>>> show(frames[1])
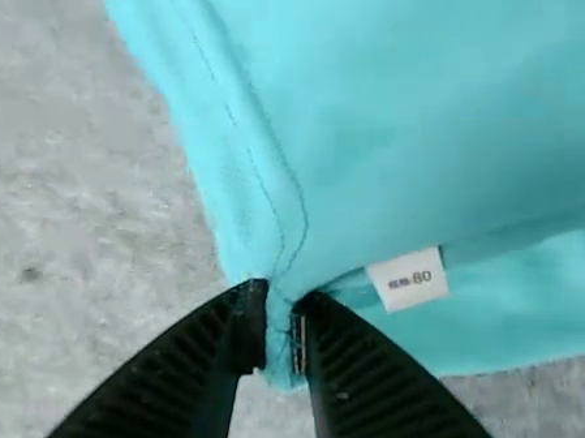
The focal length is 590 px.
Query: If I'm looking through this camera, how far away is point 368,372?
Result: 10.0 centimetres
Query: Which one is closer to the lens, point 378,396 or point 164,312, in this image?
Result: point 378,396
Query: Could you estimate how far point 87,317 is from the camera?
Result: 19.3 centimetres
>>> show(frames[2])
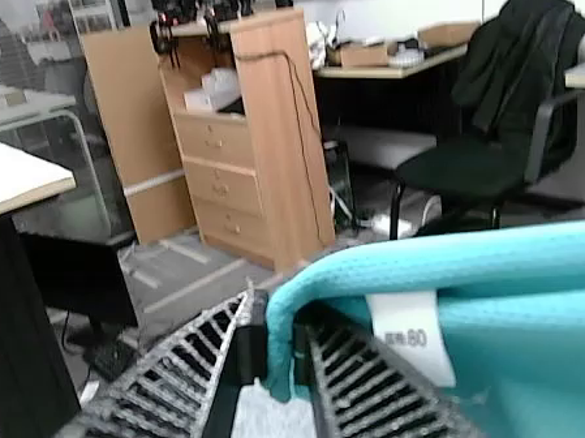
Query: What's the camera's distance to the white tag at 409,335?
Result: 11.2 centimetres
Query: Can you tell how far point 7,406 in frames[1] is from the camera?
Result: 20.8 centimetres
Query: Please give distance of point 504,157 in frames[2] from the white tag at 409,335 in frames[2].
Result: 182.0 centimetres
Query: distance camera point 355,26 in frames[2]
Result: 272.6 centimetres
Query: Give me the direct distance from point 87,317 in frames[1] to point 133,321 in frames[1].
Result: 1.5 centimetres
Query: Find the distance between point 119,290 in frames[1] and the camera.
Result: 18.8 centimetres
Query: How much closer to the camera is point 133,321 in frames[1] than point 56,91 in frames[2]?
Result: 222.8 centimetres
